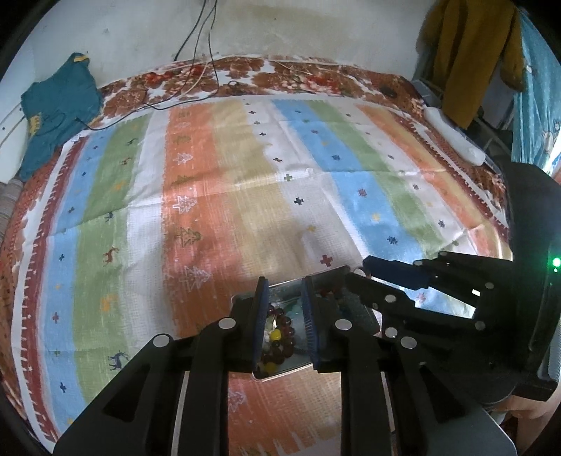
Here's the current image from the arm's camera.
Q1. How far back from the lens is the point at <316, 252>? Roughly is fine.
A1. Close to 13 inches.

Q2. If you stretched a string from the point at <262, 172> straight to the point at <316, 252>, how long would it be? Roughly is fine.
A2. My estimate is 7 inches.

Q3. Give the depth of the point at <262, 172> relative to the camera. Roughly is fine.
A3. Roughly 16 inches.

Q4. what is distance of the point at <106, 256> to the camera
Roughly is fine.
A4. About 10 inches from the camera.

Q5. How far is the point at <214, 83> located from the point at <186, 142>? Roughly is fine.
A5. Roughly 15 inches in a straight line.

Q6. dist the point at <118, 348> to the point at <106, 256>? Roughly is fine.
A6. roughly 6 inches

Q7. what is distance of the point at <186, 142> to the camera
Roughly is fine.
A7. Approximately 17 inches.

